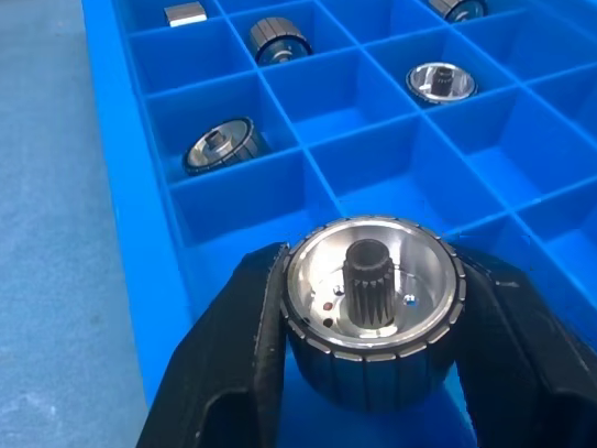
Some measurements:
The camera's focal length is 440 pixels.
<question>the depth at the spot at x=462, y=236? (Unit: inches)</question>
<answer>Approx. 5.4 in</answer>
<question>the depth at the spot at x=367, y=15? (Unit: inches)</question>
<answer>Approx. 9.9 in</answer>
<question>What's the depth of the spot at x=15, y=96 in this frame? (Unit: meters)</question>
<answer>Approx. 0.246 m</answer>
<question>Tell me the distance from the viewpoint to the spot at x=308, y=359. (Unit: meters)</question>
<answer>Approx. 0.083 m</answer>
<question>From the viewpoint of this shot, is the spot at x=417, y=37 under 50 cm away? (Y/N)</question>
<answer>Y</answer>
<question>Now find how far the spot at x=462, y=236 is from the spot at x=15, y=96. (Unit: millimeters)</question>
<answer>Approx. 250 mm</answer>
